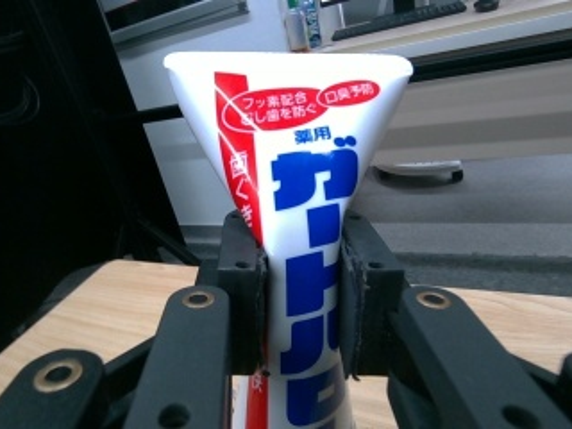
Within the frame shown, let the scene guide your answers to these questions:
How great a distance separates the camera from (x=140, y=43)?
150.9 centimetres

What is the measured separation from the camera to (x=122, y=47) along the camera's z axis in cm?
152.8

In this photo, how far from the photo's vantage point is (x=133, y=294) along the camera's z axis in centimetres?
54.9

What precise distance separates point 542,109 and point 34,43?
155.9 centimetres

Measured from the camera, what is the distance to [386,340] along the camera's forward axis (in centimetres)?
7.8

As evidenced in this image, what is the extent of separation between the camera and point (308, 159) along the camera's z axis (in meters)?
0.080

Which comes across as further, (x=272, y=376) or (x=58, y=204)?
(x=58, y=204)

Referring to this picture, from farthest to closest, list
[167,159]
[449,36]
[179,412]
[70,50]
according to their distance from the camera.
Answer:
[167,159]
[70,50]
[449,36]
[179,412]

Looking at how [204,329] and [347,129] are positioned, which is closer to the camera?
[204,329]

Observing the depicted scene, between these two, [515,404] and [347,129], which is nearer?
[515,404]

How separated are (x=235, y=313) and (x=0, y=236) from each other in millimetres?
1438

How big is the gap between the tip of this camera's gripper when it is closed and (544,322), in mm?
357

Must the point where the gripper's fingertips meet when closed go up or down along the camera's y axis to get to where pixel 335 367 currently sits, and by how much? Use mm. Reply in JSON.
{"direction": "down", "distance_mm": 29}

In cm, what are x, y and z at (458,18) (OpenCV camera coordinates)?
(52.2, -59.6, 121.3)

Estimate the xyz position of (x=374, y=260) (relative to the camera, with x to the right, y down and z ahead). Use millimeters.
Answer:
(17, 9, 77)

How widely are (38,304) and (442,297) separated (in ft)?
5.100

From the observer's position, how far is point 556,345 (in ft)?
1.131

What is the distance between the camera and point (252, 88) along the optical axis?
0.262 feet

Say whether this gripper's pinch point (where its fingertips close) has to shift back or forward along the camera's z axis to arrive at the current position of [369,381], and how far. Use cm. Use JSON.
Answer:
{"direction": "forward", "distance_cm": 23.7}

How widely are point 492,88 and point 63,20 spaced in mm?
1385

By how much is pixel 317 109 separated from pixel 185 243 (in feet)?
5.119

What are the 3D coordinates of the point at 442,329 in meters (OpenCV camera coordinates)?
(0.025, 0.018, 0.064)

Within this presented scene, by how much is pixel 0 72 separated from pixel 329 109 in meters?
1.509

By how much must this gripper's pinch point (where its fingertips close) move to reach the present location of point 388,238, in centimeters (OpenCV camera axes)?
(40.3, 8.9, 145.6)

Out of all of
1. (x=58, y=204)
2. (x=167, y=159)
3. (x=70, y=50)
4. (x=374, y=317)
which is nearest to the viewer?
(x=374, y=317)

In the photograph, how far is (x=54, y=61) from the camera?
1207 millimetres

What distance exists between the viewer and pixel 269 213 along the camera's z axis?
0.265ft
